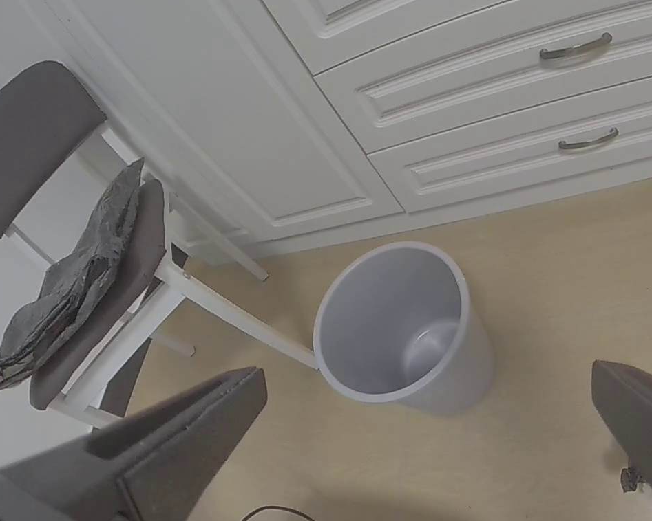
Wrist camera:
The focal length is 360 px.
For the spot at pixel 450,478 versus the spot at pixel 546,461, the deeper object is the spot at pixel 450,478.
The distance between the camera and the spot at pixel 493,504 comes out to 45.8 centimeters.
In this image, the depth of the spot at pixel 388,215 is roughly 79.4 centimeters.
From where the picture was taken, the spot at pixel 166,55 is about 56.1 centimeters away.
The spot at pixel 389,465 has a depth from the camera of 59.3 centimeters.
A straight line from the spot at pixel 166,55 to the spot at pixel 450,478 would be 85.6 centimeters long.
